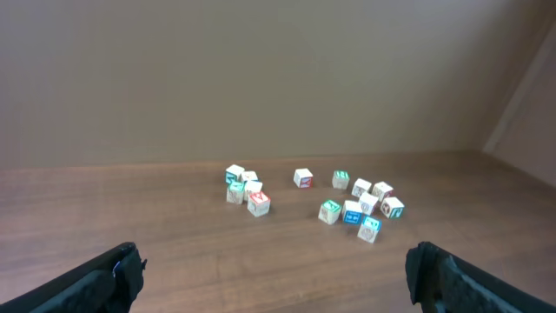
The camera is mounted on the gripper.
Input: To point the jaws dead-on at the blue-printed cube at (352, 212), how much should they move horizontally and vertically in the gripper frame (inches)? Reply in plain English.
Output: It's 5.3in right and 9.7in down in the gripper's frame.
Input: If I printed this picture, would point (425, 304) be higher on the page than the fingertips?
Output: No.
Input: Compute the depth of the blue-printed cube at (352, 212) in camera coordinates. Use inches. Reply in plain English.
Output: Somewhere near 20.3in.
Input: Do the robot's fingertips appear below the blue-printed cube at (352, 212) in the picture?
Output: Yes.
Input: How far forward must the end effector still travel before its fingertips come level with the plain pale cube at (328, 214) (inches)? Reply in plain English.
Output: Around 13.5in to go.
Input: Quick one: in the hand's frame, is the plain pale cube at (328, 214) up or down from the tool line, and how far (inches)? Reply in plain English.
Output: The gripper's vertical error to the plain pale cube at (328, 214), expressed in its own frame, is 9.7in down.
